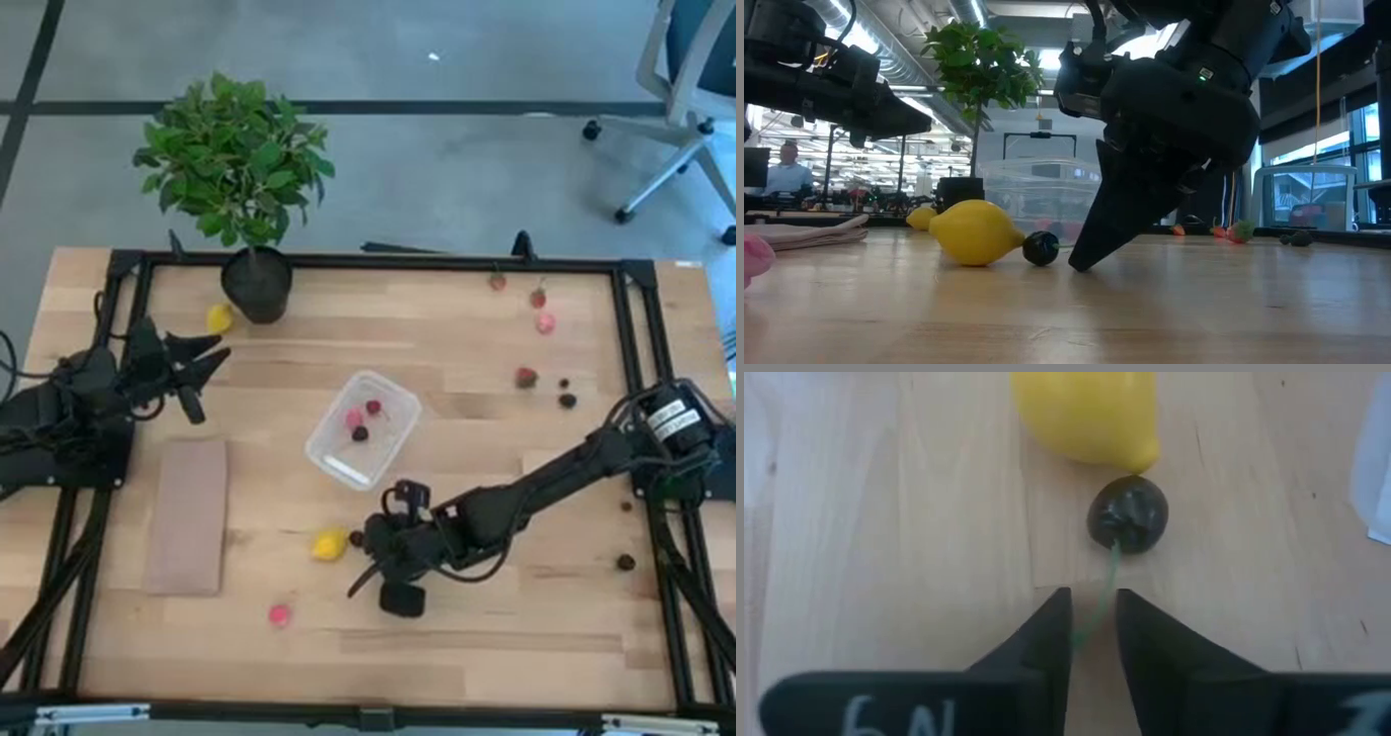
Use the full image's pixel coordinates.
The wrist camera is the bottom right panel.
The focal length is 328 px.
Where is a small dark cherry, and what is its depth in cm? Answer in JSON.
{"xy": [1127, 515], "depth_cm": 9.9}
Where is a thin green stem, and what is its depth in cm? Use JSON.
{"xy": [1110, 580], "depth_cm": 10.7}
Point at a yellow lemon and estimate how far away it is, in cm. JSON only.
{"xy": [1087, 412], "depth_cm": 8.9}
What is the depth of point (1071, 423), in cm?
9.2
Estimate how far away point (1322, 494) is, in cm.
11.1
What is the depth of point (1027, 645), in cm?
6.5
